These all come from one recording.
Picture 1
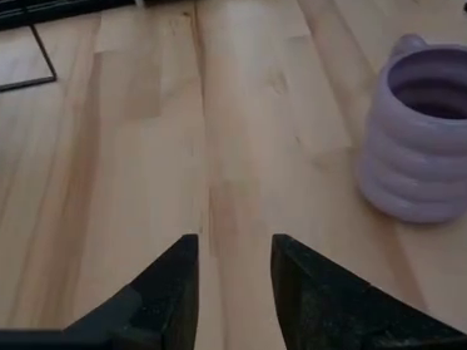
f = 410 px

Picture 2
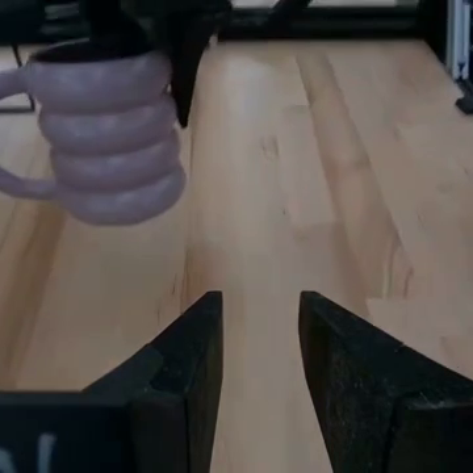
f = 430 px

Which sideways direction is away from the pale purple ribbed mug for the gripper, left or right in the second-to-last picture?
left
